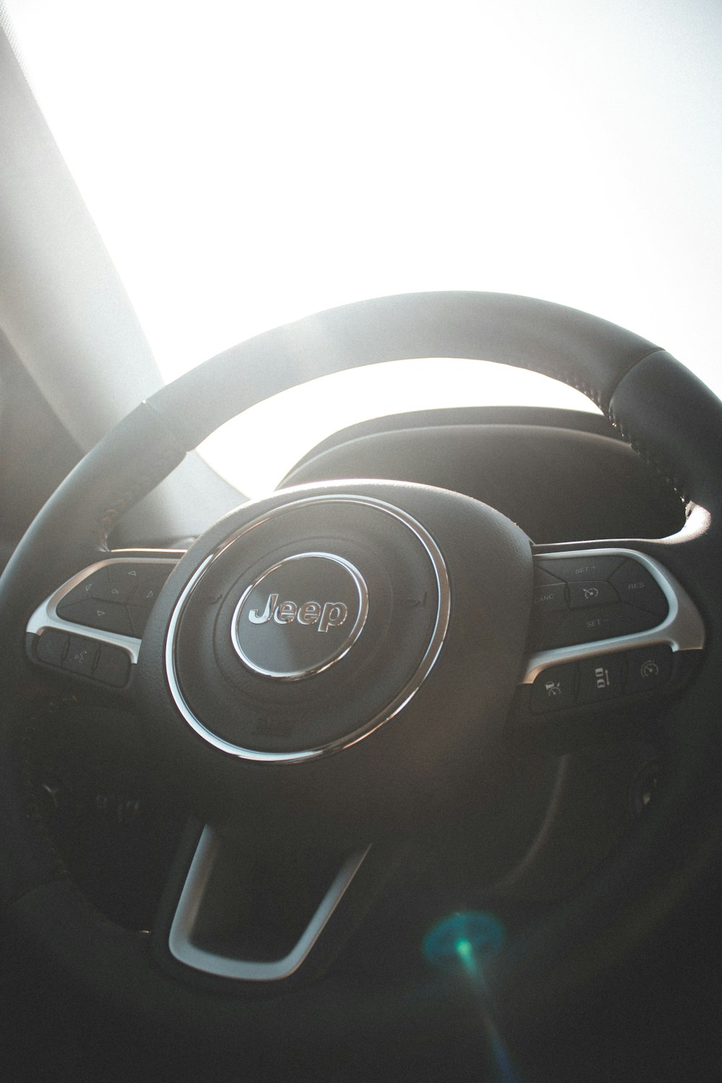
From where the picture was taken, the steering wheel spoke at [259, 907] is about 49.1 centimeters away.
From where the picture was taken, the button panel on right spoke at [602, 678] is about 41.2 centimeters away.
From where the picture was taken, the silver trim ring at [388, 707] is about 42.8 centimeters away.
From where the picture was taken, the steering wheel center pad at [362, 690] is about 43.7 centimeters away.
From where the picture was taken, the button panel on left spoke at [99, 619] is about 53.1 centimeters away.
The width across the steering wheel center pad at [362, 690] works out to 18.4 centimeters.
